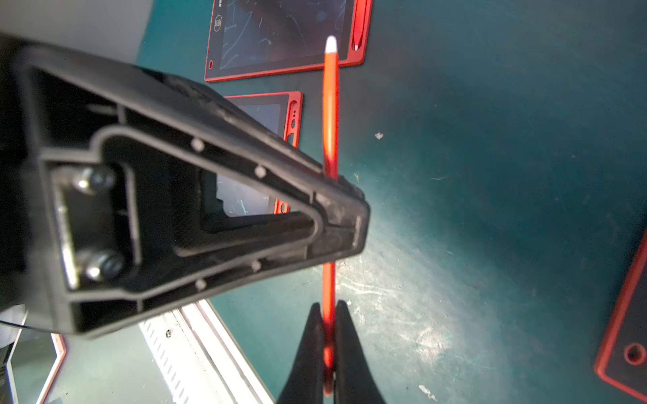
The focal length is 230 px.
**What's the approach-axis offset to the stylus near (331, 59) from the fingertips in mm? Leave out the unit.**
29

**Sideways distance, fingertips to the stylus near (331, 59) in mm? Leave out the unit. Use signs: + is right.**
+2

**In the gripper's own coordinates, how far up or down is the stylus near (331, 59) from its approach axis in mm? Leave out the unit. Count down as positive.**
-90

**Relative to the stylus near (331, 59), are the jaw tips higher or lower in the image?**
lower

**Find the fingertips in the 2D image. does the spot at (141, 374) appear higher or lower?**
lower

